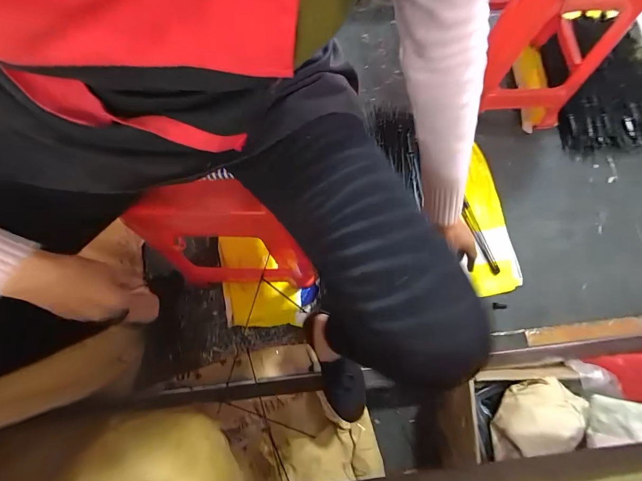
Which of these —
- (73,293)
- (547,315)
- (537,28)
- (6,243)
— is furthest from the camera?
(547,315)

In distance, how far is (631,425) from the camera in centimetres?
41.9

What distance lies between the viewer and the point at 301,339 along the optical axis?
882 millimetres

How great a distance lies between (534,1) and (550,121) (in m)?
0.44

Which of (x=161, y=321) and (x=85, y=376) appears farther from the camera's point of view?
(x=161, y=321)

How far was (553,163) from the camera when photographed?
1.03 meters

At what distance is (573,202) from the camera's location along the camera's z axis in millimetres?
1005

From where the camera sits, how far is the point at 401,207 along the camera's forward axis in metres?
0.28

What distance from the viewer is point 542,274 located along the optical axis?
95.3 cm

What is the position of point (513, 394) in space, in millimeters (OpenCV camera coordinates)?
(388, 311, 633)

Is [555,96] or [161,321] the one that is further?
[555,96]

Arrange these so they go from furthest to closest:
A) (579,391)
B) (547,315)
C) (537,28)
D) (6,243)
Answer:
(547,315) → (537,28) → (579,391) → (6,243)

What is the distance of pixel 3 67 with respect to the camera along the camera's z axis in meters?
0.29

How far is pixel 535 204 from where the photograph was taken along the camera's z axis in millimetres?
1021

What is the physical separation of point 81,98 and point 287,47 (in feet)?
0.76

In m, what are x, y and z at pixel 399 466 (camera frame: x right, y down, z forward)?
(0.191, 0.551, 0.760)

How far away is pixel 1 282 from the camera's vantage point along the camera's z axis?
0.963 feet

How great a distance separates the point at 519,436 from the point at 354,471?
0.40 meters

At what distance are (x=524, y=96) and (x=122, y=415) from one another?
1.44 meters

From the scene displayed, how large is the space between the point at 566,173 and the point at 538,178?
8.1 cm

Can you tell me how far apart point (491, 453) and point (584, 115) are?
1075mm

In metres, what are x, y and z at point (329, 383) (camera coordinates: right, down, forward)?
(0.017, 0.299, 0.655)

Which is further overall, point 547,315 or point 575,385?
point 547,315
